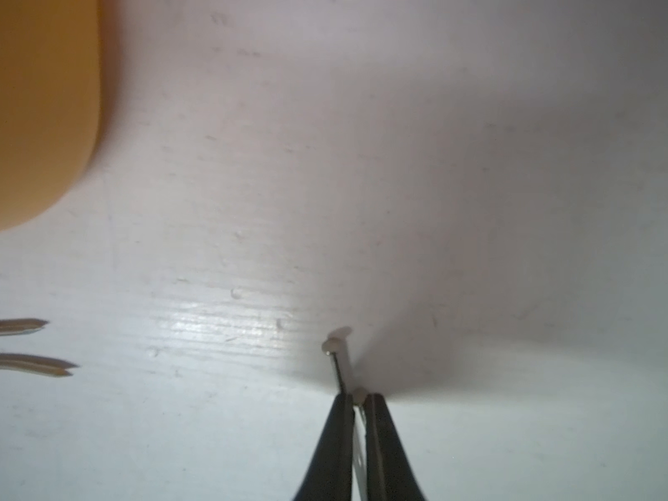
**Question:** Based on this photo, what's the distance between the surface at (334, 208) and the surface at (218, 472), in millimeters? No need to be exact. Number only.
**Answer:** 110

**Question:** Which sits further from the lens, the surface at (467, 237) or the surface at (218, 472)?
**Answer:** surface at (218, 472)

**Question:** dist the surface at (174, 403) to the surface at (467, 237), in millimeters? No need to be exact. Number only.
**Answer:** 117

